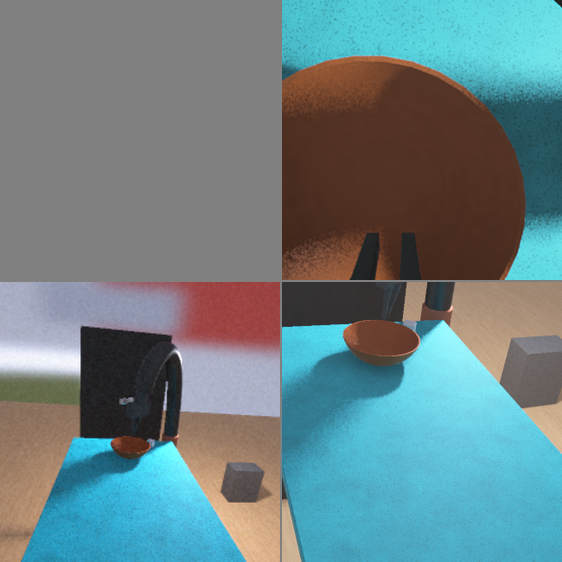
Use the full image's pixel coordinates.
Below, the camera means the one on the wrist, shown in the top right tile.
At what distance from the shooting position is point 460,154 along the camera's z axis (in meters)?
0.208

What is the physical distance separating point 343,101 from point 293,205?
8.5 centimetres

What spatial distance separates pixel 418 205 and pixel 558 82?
0.137 meters

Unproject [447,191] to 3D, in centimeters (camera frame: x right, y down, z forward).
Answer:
(1.9, 3.9, 22.3)

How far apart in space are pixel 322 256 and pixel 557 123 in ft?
0.652

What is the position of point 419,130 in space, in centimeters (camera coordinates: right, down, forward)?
(-0.2, -0.6, 21.4)

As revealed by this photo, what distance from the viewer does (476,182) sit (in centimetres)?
20.6

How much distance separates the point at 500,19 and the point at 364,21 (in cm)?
9.6

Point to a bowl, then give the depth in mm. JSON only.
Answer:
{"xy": [372, 175], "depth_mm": 222}

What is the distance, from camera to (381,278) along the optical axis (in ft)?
0.719

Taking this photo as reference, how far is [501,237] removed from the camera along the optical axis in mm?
190

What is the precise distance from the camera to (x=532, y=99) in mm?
222

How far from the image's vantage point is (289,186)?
208 millimetres

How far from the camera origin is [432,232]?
22.6 centimetres

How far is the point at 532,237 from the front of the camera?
23.8 centimetres
